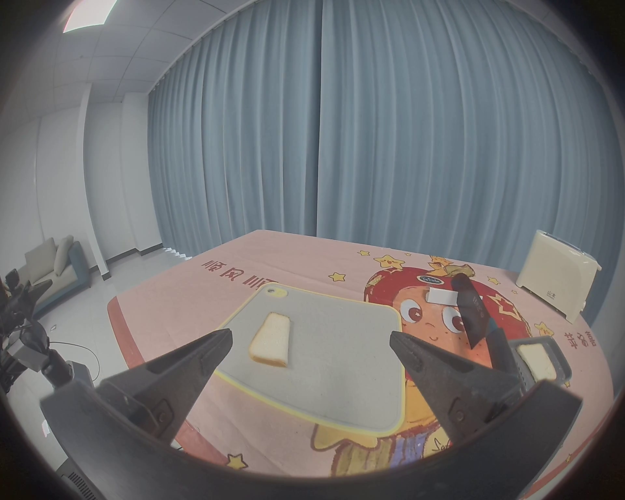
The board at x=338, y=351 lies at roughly 193 millimetres from the camera.
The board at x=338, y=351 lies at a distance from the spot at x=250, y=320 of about 138 millimetres.
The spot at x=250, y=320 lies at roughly 241 millimetres from the camera.
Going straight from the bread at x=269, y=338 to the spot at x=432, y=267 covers 421 millimetres.
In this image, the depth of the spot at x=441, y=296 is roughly 259 millimetres.
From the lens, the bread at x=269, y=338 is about 201 millimetres away.
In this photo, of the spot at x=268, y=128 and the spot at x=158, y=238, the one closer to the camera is the spot at x=268, y=128.
